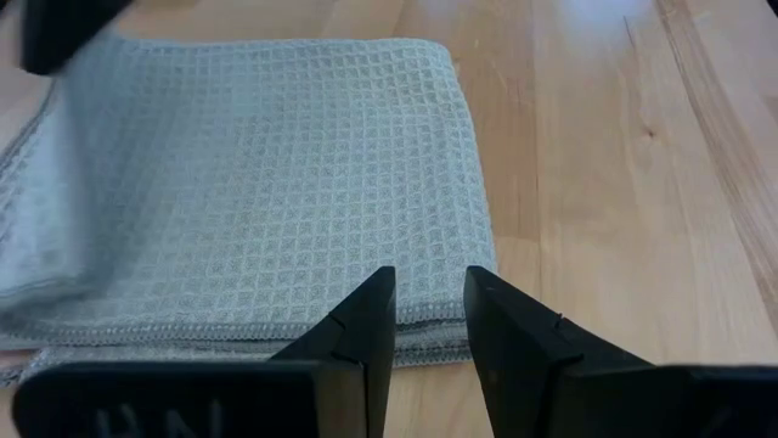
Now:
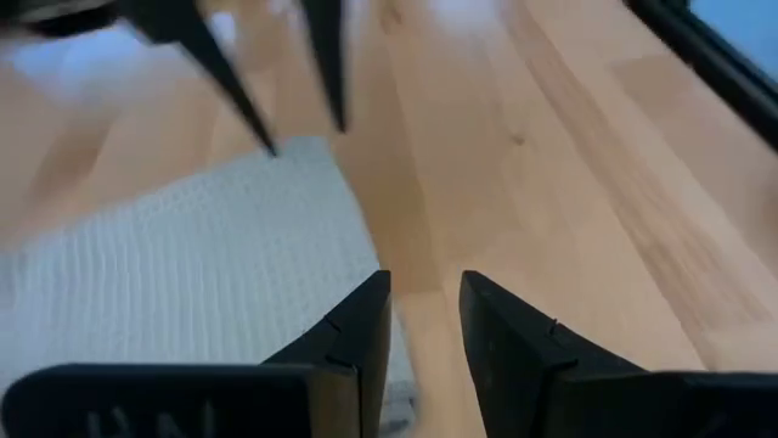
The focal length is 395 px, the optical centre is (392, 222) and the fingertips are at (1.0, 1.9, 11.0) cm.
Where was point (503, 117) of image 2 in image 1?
[640, 107]
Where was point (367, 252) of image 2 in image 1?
[470, 184]
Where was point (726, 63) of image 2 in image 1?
out of view
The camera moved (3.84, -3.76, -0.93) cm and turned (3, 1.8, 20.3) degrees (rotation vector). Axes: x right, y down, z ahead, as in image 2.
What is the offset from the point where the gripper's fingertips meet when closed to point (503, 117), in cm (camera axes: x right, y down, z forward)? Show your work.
Same point in image 1: (640, 107)
Lens distortion: small
With the camera's turn undone = (640, 107) rotated by (-3, -1.8, -20.3) degrees = (570, 57)
Shift in x = 570 - 503 = 67 px
Pixels from centre = 570 - 392 = 178 px
Depth = (focal length × move right - pixels from centre × move ahead) / shift = (395 × 3.84 - 178 × (-0.93)) / 67 = (1516.8 - (-165.54)) / 67 = 1682.34 / 67 = 25.1 cm
Right of the camera = (x - centre x) × depth / focal length = (503 - 392) × 25.1 / 395 = 7.1 cm
Down from the camera = (y - centre y) × depth / focal length = (117 - 222) × 25.1 / 395 = -6.7 cm
From the fingertips = (right, down, depth) - fingertips = (7.1, -6.7, 25.1) - (1.0, 1.9, 11.0) = (6.1, -8.6, 14.1) cm
Between the fingers? no
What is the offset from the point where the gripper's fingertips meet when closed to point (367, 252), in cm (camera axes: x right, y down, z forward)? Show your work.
Same point in image 1: (470, 184)
Lens distortion: small
With the camera's turn undone = (470, 184) rotated by (-3, -1.8, -20.3) degrees = (443, 182)
Shift in x = 443 - 367 = 76 px
Pixels from centre = 443 - 392 = 51 px
Depth = (focal length × move right - pixels from centre × move ahead) / shift = (395 × 3.84 - 51 × (-0.93)) / 76 = (1516.8 - (-47.43)) / 76 = 1564.23 / 76 = 20.6 cm
Right of the camera = (x - centre x) × depth / focal length = (367 - 392) × 20.6 / 395 = -1.3 cm
Down from the camera = (y - centre y) × depth / focal length = (252 - 222) × 20.6 / 395 = 1.6 cm
From the fingertips = (right, down, depth) - fingertips = (-1.3, 1.6, 20.6) - (1.0, 1.9, 11.0) = (-2.3, -0.3, 9.6) cm
Between the fingers? no
